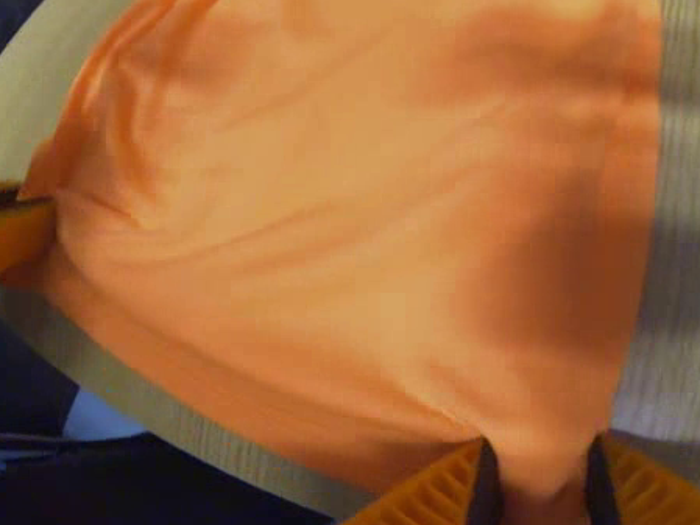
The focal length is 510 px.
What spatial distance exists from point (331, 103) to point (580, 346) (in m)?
0.132

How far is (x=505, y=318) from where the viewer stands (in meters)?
0.136

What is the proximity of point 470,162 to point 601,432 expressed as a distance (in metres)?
0.102

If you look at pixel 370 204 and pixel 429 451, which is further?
pixel 370 204

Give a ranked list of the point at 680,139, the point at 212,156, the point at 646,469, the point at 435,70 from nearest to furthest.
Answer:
the point at 646,469, the point at 680,139, the point at 435,70, the point at 212,156

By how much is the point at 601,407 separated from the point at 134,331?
0.179 m

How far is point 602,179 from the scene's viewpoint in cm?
13.6

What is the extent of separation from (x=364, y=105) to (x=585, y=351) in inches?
4.84

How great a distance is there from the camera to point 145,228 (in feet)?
0.668

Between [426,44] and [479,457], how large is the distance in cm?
16.3

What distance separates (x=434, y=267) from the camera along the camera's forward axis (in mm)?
148

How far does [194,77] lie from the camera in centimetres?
21.8

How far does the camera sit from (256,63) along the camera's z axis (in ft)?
0.674

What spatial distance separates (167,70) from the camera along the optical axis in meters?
0.225

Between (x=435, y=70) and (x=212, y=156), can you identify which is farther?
(x=212, y=156)

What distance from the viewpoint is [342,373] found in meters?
0.154

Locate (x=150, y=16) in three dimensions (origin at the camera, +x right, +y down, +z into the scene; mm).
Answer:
(-132, -152, 245)

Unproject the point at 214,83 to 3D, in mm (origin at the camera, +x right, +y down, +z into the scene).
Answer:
(-68, -88, 212)

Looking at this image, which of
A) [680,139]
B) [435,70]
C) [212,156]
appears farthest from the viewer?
[212,156]

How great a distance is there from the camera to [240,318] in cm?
17.3

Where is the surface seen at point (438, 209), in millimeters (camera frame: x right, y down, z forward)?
(27, -19, 152)

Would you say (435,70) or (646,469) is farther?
(435,70)

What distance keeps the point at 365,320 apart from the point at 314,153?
7.1 centimetres
